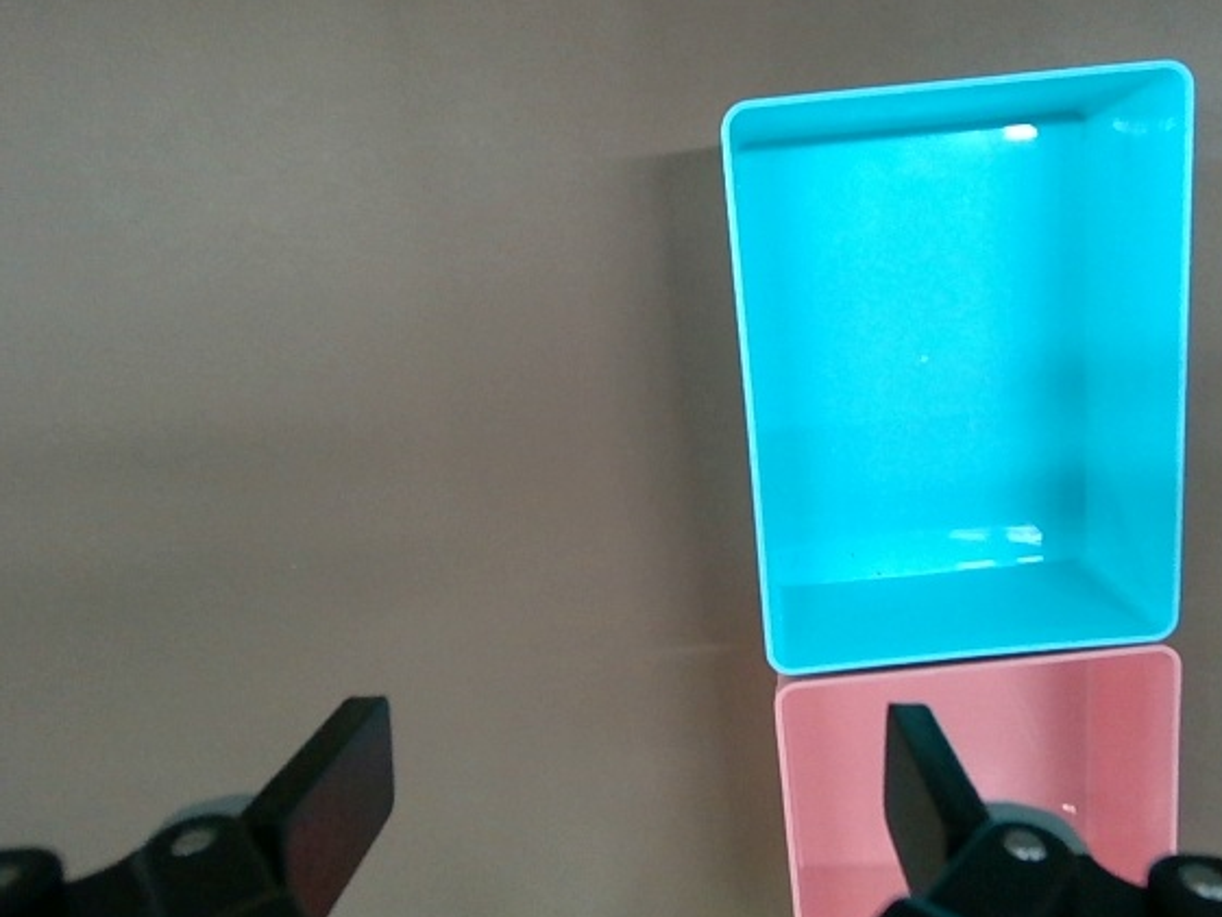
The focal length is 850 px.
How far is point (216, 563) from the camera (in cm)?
57.8
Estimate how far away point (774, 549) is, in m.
0.577
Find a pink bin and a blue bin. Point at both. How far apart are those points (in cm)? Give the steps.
Pink bin: pixel (1072, 737), depth ≈ 60.5 cm
Blue bin: pixel (961, 253), depth ≈ 53.6 cm
Offset in the image plane ≈ 35.1 cm
Depth offset = 60.5 - 53.6 = 6.9 cm
Distance = √(offset in the image plane² + depth offset²) = √(35.1² + 6.9²) = 35.8 cm
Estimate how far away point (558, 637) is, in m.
0.590
